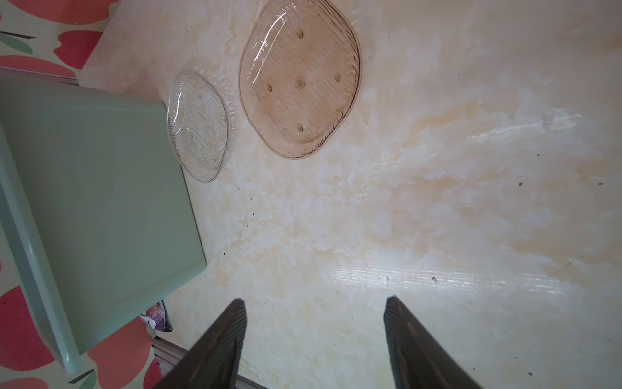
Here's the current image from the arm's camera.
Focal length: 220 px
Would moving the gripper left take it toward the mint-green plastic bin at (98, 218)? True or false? True.
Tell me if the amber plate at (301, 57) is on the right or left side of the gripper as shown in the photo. Left.
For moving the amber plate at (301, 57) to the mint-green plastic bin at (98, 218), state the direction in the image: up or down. Down.
